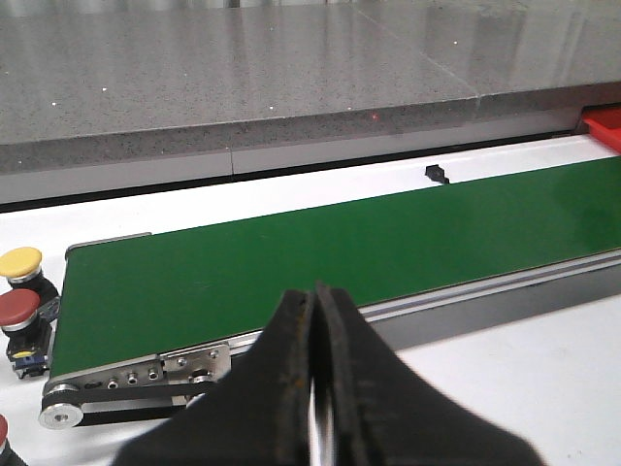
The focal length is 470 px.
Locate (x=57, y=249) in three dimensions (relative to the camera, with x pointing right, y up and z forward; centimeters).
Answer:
(-29.8, -4.4, 56.5)

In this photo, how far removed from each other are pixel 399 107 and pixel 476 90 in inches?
5.26

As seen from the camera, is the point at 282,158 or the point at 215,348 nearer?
the point at 215,348

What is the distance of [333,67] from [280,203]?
291 mm

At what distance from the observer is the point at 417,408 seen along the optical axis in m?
0.07

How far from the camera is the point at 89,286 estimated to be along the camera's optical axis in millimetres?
421

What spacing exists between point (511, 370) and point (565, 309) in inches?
4.32

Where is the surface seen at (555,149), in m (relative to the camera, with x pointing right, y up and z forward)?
(0.393, 0.099, 0.771)

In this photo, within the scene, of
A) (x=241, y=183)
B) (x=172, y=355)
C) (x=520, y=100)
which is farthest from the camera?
(x=520, y=100)

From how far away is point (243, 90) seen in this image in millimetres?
715

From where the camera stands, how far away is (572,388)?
0.42 metres

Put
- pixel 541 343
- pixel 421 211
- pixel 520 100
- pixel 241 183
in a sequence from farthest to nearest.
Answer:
pixel 520 100, pixel 241 183, pixel 421 211, pixel 541 343

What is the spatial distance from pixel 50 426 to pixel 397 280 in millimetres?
289

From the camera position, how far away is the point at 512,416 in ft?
1.31

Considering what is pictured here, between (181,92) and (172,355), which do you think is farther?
(181,92)

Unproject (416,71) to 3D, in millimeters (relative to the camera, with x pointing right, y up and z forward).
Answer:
(174, 231, 787)

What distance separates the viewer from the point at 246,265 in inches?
17.51

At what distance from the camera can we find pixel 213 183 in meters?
0.69

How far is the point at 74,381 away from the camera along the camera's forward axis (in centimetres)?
34.3

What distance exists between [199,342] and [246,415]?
0.33m

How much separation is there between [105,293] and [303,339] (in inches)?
14.52

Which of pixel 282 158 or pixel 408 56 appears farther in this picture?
pixel 408 56

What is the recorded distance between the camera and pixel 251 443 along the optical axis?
5.9cm
